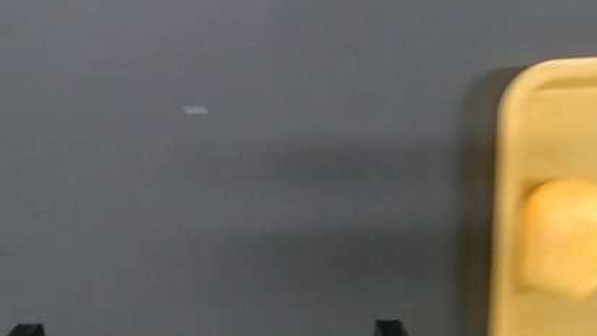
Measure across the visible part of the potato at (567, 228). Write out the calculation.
Physical size: about 8.4 cm
Edges: (559, 296), (573, 178)
Size in pixels = sqrt((573 - 559)^2 + (296 - 178)^2) = 119 px
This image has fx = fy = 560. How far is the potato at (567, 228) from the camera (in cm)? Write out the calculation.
Depth = focal length * physical size / size in pixels = 560 * 8.4 / 119 = 39.5 cm
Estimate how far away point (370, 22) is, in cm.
40.6
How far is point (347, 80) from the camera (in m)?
0.413
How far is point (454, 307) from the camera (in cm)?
44.7
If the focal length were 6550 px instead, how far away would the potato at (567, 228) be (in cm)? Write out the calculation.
Depth = focal length * physical size / size in pixels = 6550 * 8.4 / 119 = 462.4 cm
